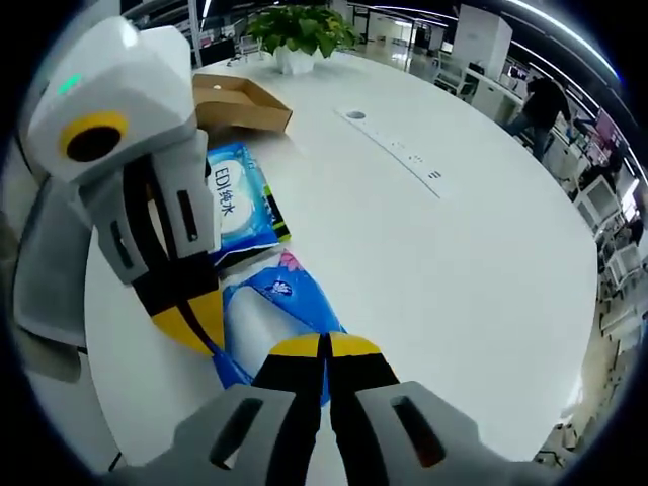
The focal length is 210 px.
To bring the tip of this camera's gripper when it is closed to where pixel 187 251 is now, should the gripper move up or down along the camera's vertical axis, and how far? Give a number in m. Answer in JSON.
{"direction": "up", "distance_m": 0.049}

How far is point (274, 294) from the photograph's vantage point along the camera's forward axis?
5.92 inches

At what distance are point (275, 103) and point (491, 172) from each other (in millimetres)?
441

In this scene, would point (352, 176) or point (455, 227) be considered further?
point (352, 176)

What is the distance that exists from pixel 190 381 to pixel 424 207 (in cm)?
33.1

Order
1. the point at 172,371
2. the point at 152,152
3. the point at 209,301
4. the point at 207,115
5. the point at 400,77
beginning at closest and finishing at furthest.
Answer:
1. the point at 152,152
2. the point at 209,301
3. the point at 172,371
4. the point at 207,115
5. the point at 400,77

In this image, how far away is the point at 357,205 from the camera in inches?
9.89

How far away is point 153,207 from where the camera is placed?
0.25 m

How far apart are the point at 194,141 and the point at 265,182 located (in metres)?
0.17

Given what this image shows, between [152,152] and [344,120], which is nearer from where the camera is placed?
[152,152]

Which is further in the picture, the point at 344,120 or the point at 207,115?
the point at 344,120

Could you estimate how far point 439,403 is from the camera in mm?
44

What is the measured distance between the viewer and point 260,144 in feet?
1.06

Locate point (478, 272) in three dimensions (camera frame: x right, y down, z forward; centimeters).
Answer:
(18.2, 4.0, 20.3)

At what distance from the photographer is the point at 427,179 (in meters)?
0.28

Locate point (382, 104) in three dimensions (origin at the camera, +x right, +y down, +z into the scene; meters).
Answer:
(0.140, -0.329, 0.434)

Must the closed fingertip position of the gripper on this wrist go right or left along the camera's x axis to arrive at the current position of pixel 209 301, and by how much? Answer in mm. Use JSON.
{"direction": "left", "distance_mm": 74}

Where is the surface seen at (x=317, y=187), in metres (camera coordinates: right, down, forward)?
(-0.009, -0.065, 0.265)

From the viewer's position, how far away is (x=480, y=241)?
0.743ft

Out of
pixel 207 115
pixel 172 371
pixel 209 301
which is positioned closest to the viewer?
pixel 209 301

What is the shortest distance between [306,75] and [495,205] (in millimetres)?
696

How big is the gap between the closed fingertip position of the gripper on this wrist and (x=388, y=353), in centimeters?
7.2

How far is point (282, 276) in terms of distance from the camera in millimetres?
163

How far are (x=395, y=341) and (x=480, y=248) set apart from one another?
167mm

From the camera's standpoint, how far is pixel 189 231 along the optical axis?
0.300ft

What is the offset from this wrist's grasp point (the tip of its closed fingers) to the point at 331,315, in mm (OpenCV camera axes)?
(-7, -4, 10)

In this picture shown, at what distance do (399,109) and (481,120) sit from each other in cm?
34.8
